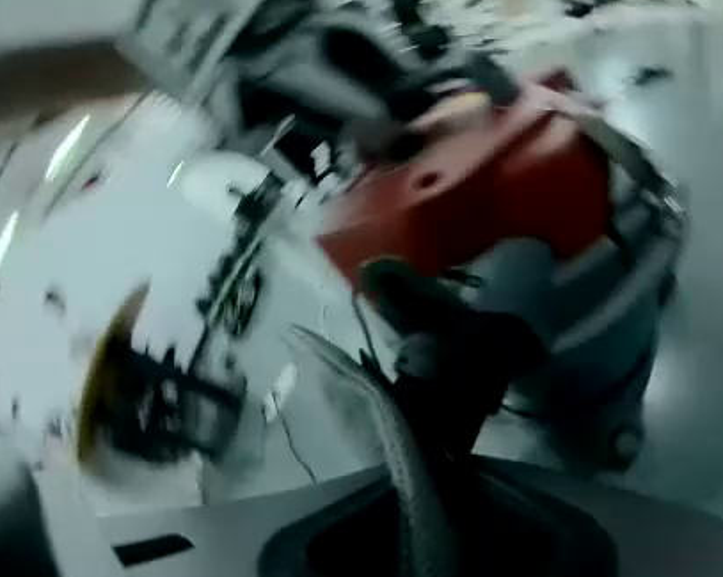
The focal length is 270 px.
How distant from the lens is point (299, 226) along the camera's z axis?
281.3cm

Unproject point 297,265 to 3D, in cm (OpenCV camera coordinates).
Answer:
(-46.0, -16.7, 199.8)

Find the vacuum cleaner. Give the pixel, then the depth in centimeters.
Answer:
(492, 180), 10.9 centimeters

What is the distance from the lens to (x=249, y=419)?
128.9 cm

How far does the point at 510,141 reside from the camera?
108 millimetres

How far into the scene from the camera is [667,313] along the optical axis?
26.7 centimetres

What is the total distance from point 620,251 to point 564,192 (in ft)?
0.172

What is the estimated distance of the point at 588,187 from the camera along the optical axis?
0.348ft

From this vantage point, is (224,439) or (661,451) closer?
(661,451)

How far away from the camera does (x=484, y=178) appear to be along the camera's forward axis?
0.109 metres

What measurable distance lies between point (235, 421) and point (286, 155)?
2.291 meters

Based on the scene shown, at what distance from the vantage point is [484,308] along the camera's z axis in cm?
11.3

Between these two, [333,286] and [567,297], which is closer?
[567,297]

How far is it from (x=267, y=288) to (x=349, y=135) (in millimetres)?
2289

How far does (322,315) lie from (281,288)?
877 mm

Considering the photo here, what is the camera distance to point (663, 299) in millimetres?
282

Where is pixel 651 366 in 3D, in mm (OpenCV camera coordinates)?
(400, 101, 227)

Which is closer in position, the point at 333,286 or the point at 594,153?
the point at 594,153
